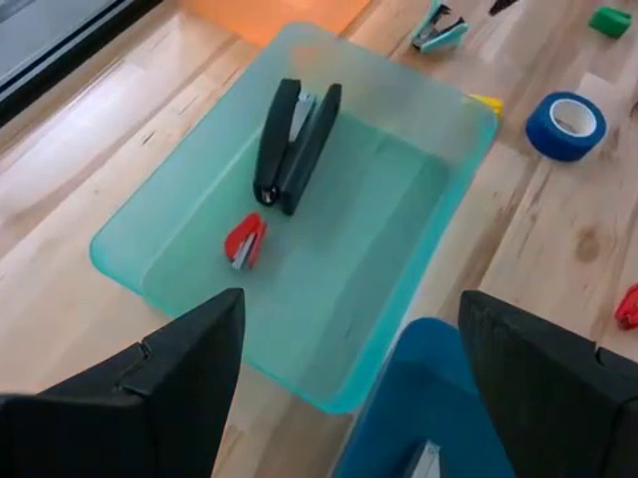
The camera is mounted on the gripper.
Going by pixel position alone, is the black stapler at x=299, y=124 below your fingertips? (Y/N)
N
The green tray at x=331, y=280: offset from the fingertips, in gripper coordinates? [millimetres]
2 millimetres right, 85 millimetres down, 206 millimetres forward
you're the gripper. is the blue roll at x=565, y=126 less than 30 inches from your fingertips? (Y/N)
Y
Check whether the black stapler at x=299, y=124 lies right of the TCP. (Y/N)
N
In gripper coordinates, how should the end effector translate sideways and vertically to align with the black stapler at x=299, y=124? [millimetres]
24 millimetres left, 26 millimetres up
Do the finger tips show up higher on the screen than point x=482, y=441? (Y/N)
Y
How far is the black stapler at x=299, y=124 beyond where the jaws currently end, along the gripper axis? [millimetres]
278 millimetres
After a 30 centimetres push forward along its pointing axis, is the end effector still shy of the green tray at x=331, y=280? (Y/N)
N
